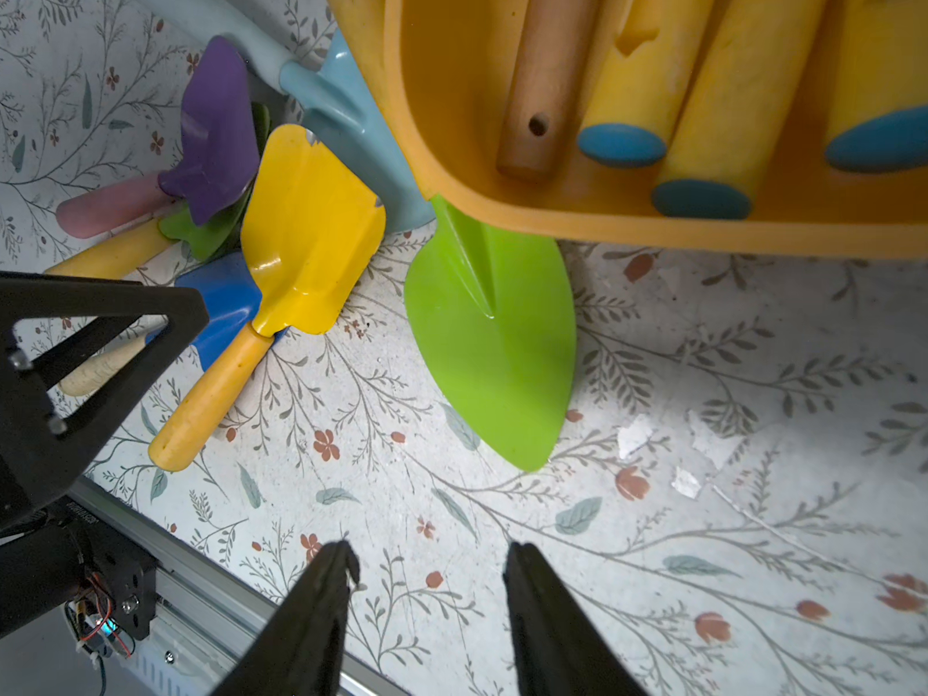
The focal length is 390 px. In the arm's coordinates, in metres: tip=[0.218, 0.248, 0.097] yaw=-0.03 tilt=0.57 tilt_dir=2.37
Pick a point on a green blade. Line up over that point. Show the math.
Green blade: pixel (489, 293)
Going straight down, the gripper lands at: (512, 454)
Gap right in the picture ≈ -0.014 m
Gap up in the picture ≈ 0.064 m
Picture right, in the arm's axes = (cos(yaw), sin(yaw)) = (cos(-0.03), sin(-0.03)) = (1.000, -0.030)
Picture up, in the arm's axes = (-sin(yaw), cos(yaw)) = (0.030, 1.000)
Move = gap right × picture right + gap up × picture up = -0.014 × (1.000, -0.030) + 0.064 × (0.030, 1.000) = (-0.012, 0.064) m
New position = tip + move = (0.218, 0.248) + (-0.012, 0.064) = (0.206, 0.312) m
Distance to move = √((-0.012)² + 0.064²) = 0.065 m
Lined up to begin with (within 0.02 m)? 0.065 ≥ 0.02, so no
